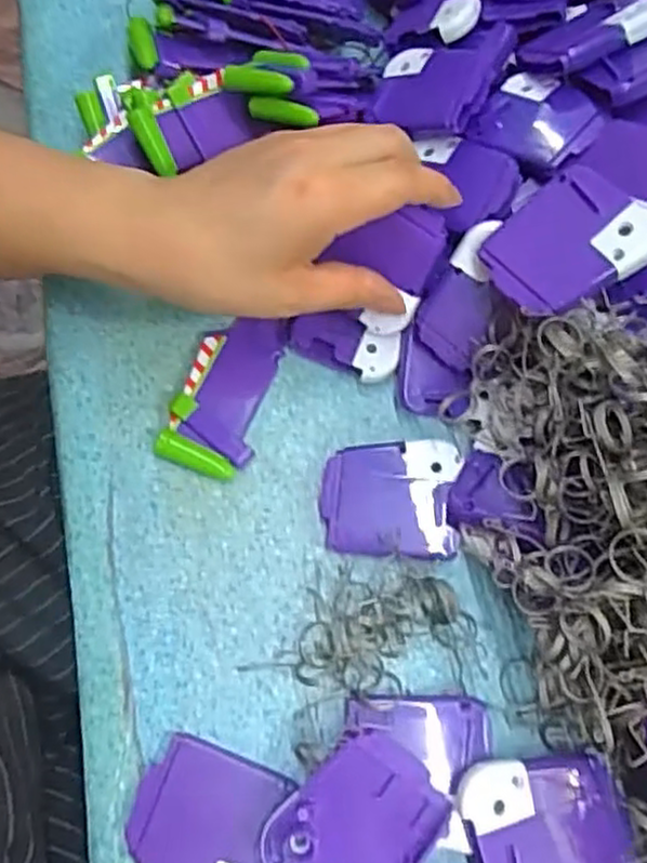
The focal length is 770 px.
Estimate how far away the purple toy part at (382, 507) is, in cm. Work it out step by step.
Endpoints: (322, 475), (458, 474)
Real span ≈ 6.1 cm
Span in the image = √((458 − 322)² + (475 − 474)²) = 136 px
Distance = focal length × real span ÷ span in the image = 770 × 6.1 ÷ 136 = 34.5 cm
